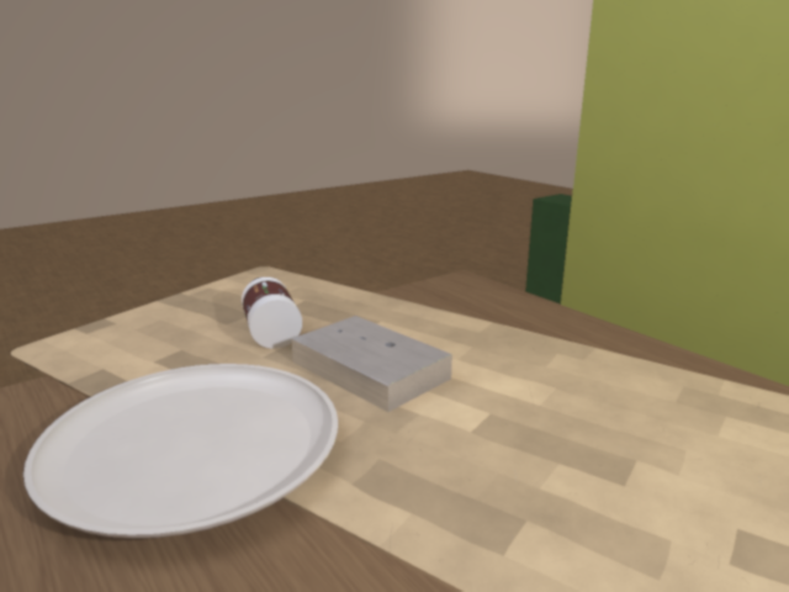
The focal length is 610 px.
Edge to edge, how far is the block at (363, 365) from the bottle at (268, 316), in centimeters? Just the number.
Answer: 2.4
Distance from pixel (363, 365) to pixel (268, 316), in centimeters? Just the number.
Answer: 12.3
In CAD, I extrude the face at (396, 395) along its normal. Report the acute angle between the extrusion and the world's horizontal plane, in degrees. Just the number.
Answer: 0
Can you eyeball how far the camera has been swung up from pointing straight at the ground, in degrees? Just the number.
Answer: 70
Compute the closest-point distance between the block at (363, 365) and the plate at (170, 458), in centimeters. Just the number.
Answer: 2.9
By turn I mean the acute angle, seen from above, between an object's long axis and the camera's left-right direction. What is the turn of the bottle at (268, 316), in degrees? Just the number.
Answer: 70
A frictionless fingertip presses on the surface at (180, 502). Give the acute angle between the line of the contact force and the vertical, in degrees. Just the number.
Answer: 0
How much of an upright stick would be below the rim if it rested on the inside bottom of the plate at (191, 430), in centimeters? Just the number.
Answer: 1.1
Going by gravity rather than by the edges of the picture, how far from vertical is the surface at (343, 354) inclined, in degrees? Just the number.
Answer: 89
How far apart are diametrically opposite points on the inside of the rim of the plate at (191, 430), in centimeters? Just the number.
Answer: 19.5
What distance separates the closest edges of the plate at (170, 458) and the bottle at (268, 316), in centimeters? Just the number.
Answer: 5.6
